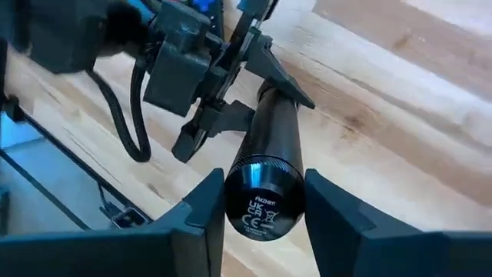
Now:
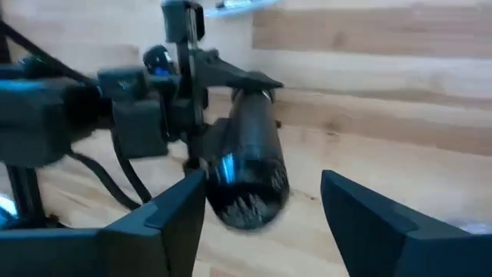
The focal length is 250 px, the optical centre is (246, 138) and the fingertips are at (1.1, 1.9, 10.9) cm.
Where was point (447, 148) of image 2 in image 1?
[445, 183]
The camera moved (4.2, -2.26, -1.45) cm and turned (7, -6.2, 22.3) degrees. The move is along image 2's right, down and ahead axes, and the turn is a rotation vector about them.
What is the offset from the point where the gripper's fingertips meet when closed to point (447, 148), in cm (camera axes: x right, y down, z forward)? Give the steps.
Match in image 1: (445, 183)
Lens distortion: small
With the camera's turn undone = (445, 183) rotated by (-7, 6.2, -22.3) degrees = (504, 126)
Shift in x = 504 − 447 = 57 px
Pixels from centre = 504 − 246 = 258 px
Depth = (focal length × move right − pixels from centre × move ahead) / shift = (250 × 4.2 − 258 × (-1.45)) / 57 = (1050 − (-374.1)) / 57 = 1424.1 / 57 = 25.0 cm
Right of the camera ≈ 20.4 cm
Down from the camera ≈ 1.0 cm
From the fingertips = (right, down, depth) − fingertips = (20.4, 1.0, 25.0) − (1.1, 1.9, 10.9) = (19.3, -0.9, 14.1) cm
If I closed now, would that point be between the fingertips? no
